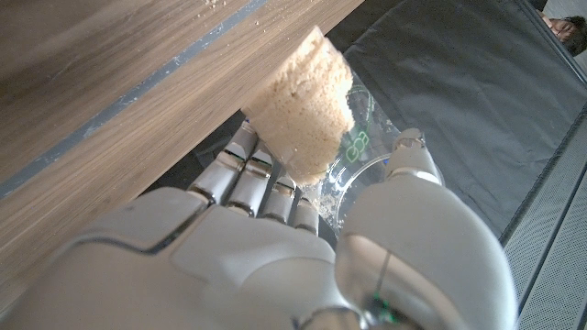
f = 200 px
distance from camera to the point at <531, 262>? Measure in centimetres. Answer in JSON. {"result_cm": 109.1}
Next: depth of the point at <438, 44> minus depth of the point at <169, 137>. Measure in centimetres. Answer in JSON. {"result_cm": 34.5}
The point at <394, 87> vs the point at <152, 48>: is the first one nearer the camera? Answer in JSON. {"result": false}
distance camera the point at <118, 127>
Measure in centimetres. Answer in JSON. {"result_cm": 25.2}
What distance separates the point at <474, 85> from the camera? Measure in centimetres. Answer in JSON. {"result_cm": 72.2}
